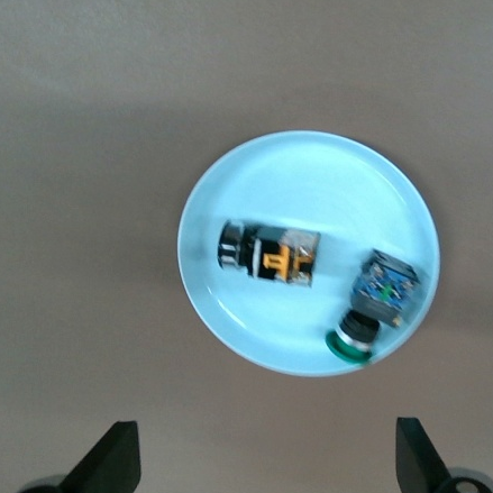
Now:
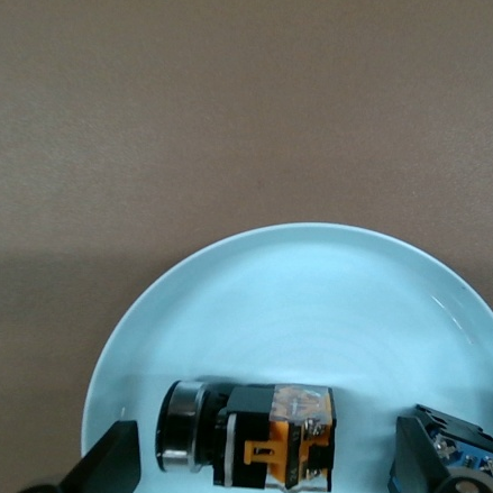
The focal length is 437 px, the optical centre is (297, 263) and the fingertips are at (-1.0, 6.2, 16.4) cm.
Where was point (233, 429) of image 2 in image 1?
[258, 248]
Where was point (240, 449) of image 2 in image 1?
[262, 259]
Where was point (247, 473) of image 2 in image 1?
[265, 271]
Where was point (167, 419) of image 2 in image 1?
[224, 240]
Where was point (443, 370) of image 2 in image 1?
[392, 229]
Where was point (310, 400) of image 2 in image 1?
[305, 238]
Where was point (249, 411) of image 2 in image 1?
[268, 238]
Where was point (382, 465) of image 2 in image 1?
[348, 281]
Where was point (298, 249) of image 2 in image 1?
[305, 146]
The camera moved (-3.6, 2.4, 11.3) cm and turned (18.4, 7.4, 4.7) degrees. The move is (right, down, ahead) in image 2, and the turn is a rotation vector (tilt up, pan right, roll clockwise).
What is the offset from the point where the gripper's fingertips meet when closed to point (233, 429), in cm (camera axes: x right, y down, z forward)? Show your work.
In image 1: (258, 248)
Lens distortion: small
Without the rotation = (258, 248) rotated by (-18.4, -7.4, -4.7) degrees = (202, 399)
Disparity in x = 202 - 233 = -31 px
Pixels from centre = 202 - 297 = -95 px
Depth = (focal length * move right - pixels from centre * move ahead) / disparity = (437 * (-3.6) - (-95) * 11.3) / (-31) = (-1573.2 - (-1073.5)) / (-31) = -499.7 / (-31) = 16.1 cm
Right of the camera = (x - centre x) * depth / focal length = (233 - 297) * 16.1 / 437 = -2.4 cm
Down from the camera = (y - centre y) * depth / focal length = (429 - 263) * 16.1 / 437 = 6.1 cm
Offset = (right, down, depth) - fingertips = (-2.4, 6.1, 16.1) - (-1.0, 6.2, 16.4) = (-1.4, -0.1, -0.3) cm
Between the fingers? yes
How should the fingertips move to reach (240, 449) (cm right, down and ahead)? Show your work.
In image 1: (262, 259)
Lens distortion: small
Without the rotation = (262, 259) rotated by (-18.4, -7.4, -4.7) degrees = (206, 411)
Disparity in y = 411 - 449 = -38 px
Pixels from centre = 411 - 263 = 148 px
Depth = (focal length * move down - pixels from centre * move ahead) / disparity = (437 * 2.4 - 148 * 11.3) / (-38) = (1048.8 - 1672.4) / (-38) = -623.6 / (-38) = 16.4 cm
Right of the camera = (x - centre x) * depth / focal length = (240 - 297) * 16.4 / 437 = -2.1 cm
Down from the camera = (y - centre y) * depth / focal length = (449 - 263) * 16.4 / 437 = 7.0 cm
Offset = (right, down, depth) - fingertips = (-2.1, 7.0, 16.4) - (-1.0, 6.2, 16.4) = (-1.1, 0.8, 0.0) cm
Between the fingers? yes
